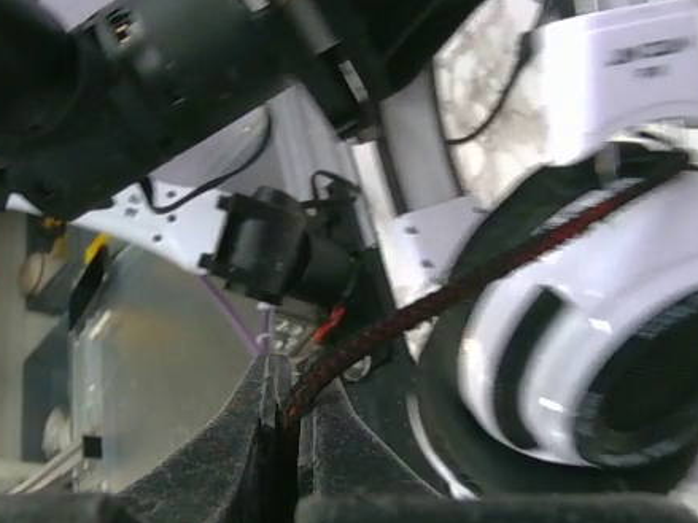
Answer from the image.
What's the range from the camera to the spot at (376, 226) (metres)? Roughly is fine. 0.63 m
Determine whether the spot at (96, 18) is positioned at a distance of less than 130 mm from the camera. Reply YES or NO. NO
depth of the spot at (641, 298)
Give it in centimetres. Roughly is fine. 17 cm
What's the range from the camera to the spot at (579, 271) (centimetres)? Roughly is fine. 17 cm
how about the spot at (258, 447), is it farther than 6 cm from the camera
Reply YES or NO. YES
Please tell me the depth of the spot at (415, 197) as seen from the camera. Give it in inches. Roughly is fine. 12 in
